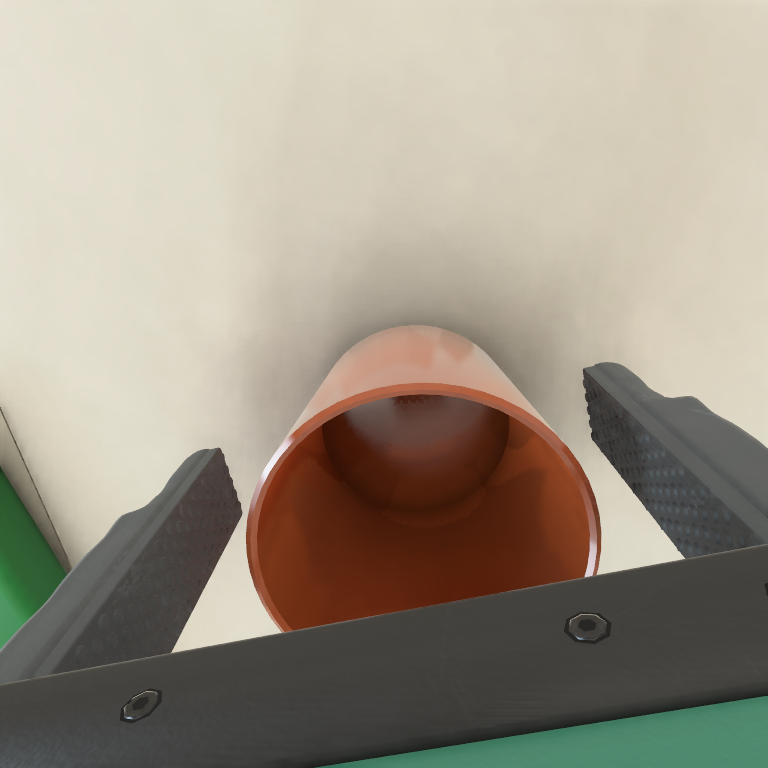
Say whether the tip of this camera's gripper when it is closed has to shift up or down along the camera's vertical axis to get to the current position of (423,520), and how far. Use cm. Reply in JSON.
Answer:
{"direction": "down", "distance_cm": 3.0}

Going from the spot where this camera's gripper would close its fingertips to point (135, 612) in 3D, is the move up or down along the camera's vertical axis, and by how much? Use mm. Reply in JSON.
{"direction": "down", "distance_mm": 28}

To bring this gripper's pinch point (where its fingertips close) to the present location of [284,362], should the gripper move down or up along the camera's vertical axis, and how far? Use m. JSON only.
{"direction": "up", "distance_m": 0.026}

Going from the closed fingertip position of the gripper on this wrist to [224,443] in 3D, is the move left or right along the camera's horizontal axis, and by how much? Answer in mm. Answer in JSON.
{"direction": "left", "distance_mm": 65}

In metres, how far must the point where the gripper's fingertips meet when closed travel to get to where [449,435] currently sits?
0.03

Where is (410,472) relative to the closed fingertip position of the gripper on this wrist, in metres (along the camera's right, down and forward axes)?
(0.003, 0.013, 0.030)

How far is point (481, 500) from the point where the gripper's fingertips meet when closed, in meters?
0.04

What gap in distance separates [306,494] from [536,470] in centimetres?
6.9

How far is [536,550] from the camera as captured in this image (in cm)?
16.5

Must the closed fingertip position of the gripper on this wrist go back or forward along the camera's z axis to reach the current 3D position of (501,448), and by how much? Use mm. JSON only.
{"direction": "forward", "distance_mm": 27}

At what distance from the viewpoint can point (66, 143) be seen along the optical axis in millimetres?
194

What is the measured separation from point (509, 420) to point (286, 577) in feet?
0.31

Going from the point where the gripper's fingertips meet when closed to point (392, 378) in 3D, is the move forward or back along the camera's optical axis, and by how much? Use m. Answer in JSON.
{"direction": "back", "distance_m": 0.054}

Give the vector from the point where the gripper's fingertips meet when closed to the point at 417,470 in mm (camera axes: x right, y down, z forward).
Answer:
(6, 12, 30)

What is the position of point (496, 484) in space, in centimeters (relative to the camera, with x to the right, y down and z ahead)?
(3.9, 3.5, 20.7)

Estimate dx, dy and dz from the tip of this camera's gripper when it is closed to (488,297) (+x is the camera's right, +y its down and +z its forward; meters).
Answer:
(0.029, -0.048, 0.020)

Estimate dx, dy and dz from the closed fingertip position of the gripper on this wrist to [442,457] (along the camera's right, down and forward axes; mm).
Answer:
(14, 8, 28)

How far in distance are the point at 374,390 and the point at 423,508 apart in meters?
0.10

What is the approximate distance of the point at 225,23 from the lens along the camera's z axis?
0.600 feet

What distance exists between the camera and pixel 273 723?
6.1 centimetres
